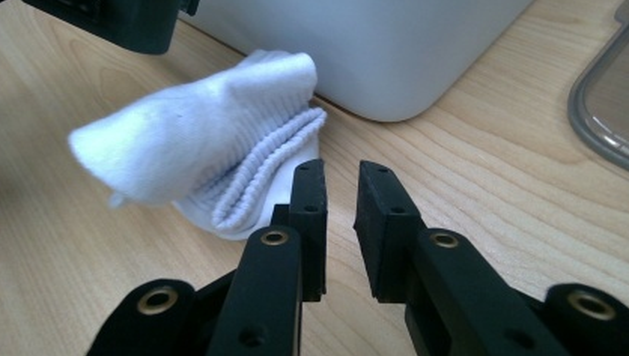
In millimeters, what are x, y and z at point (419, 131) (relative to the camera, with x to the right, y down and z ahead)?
(55, -25, 172)

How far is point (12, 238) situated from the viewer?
16.8 centimetres

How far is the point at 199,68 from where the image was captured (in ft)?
0.728

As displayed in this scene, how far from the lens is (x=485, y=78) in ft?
0.610

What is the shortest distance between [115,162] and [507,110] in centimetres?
18.5

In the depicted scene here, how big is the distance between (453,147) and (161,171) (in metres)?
0.135

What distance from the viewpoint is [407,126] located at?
0.174 meters

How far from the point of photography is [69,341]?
0.137 m

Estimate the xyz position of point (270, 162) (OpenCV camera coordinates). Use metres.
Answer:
(-0.020, -0.007, 0.150)

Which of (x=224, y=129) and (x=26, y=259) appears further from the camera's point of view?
(x=26, y=259)

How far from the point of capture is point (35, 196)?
18.1cm

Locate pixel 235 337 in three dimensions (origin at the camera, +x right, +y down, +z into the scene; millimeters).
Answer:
(-11, 23, 46)

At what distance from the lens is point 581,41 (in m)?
0.192

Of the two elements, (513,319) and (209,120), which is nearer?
(513,319)

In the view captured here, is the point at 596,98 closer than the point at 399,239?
No

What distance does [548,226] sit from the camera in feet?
0.452

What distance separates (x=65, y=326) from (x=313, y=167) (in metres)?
0.134

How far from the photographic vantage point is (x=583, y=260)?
0.423 ft

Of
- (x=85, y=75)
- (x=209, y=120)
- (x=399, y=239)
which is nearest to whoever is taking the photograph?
(x=399, y=239)

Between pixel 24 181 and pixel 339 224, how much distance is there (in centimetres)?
18.4

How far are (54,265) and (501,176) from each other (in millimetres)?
217

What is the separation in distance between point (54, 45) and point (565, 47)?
0.363 metres

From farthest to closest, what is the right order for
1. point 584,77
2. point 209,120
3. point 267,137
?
point 584,77 → point 267,137 → point 209,120
